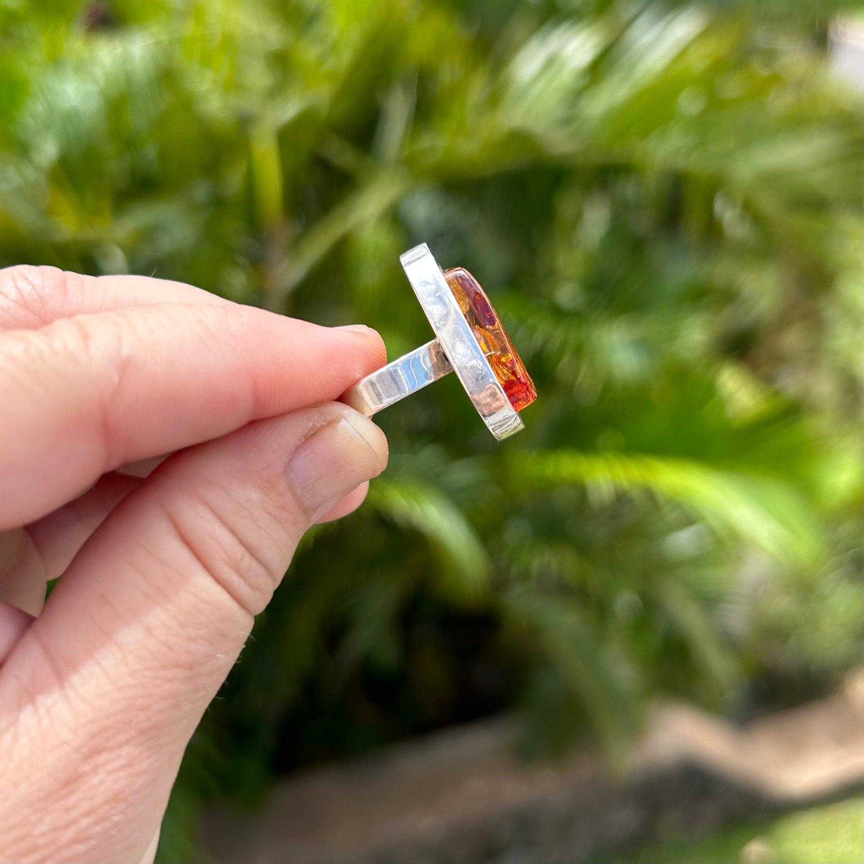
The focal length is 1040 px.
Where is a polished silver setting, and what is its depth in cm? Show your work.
Position in the image: (437, 355)
Edge pixels: (399, 258), (499, 440)
Apparent size = √((499 − 399)² + (440 − 258)²) = 208 px
Actual size ≈ 2.4 cm
Distance from the camera = focal length × actual size ÷ apparent size = 1040 × 2.4 ÷ 208 = 12.0 cm
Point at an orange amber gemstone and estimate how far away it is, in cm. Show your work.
Position in the image: (492, 338)
Edge pixels: (454, 267), (529, 403)
Apparent size = √((529 − 454)² + (403 − 267)²) = 155 px
Actual size ≈ 1.8 cm
Distance from the camera = focal length × actual size ÷ apparent size = 1040 × 1.8 ÷ 155 = 12.1 cm
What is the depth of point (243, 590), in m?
0.123
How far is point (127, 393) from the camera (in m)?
0.115
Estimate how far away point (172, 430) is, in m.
0.121
